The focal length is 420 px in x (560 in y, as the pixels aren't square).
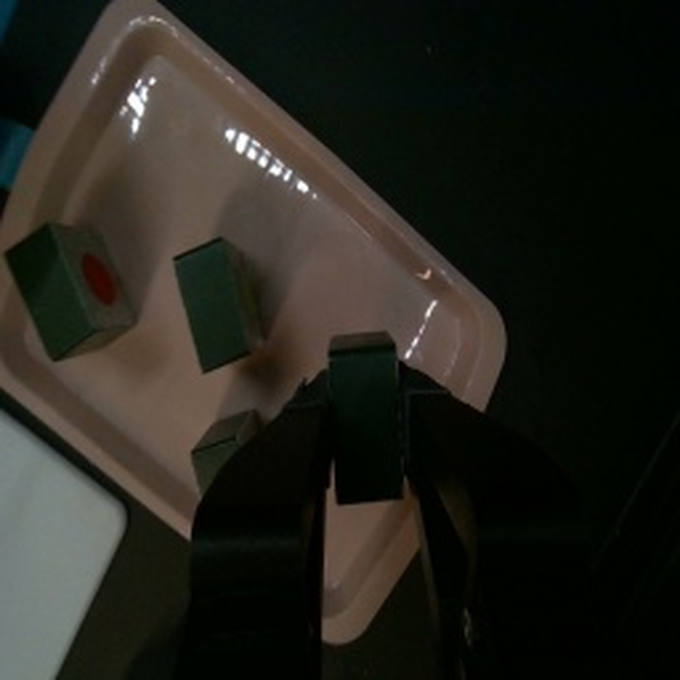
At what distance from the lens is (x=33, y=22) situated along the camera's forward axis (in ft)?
0.613

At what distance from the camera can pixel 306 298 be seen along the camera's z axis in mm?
196

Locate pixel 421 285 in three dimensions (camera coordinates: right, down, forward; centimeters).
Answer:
(3.7, -2.0, 19.6)

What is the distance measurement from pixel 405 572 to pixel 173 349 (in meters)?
0.141

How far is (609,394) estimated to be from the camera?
0.204 metres

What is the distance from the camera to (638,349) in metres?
0.203

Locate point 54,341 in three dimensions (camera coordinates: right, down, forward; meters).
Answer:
(-0.111, 0.000, 0.158)

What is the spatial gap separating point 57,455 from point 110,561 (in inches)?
1.85

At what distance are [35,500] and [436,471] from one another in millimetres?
205

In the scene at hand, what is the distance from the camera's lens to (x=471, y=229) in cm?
19.7

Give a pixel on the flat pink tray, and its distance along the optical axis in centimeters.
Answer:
(320, 187), 19.2 centimeters

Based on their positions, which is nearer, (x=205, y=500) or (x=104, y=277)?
(x=205, y=500)

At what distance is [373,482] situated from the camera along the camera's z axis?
0.366ft

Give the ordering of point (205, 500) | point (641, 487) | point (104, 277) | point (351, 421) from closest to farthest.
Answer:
1. point (205, 500)
2. point (351, 421)
3. point (104, 277)
4. point (641, 487)

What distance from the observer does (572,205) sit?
0.648 feet

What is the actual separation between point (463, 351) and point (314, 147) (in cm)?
9.8

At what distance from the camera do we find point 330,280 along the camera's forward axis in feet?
0.643
